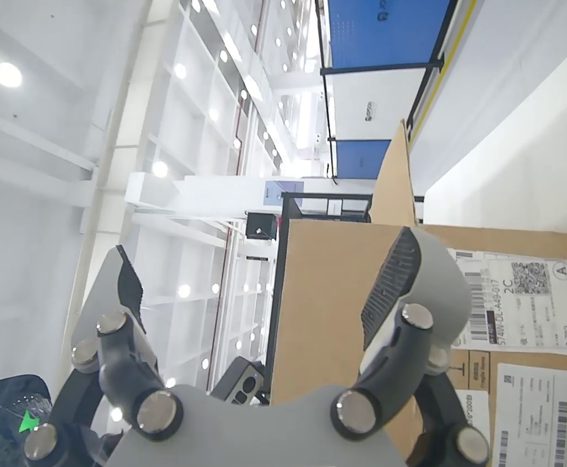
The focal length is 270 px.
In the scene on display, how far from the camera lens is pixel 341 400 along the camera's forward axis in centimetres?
6.0

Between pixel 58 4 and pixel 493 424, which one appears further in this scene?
pixel 58 4

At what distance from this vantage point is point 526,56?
1.25 m

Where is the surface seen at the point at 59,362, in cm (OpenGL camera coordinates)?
(-301.3, -175.8, -350.2)

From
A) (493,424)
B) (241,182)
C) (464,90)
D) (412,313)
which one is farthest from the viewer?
(241,182)

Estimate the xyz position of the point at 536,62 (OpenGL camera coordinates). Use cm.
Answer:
(122.7, 81.6, -116.9)

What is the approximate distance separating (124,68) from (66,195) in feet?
6.61

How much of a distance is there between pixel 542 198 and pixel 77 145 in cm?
467.5

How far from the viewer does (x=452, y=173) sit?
598mm

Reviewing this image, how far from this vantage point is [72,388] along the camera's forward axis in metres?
0.07

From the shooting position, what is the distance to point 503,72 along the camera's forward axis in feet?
4.83

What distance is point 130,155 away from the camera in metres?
3.64

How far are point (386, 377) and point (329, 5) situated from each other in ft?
9.01

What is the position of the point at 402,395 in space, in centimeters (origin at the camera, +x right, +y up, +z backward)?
(2.8, -3.8, -6.5)

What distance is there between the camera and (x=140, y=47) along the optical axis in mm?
3703

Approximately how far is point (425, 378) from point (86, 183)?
4670 millimetres

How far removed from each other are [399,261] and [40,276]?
4.55 meters

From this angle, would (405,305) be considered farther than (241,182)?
No

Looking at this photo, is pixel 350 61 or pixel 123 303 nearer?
pixel 123 303

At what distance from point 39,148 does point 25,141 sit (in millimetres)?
194

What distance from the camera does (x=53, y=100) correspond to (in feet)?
10.18

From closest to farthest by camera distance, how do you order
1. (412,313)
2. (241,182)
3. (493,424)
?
(412,313)
(493,424)
(241,182)

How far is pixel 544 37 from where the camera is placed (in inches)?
43.11
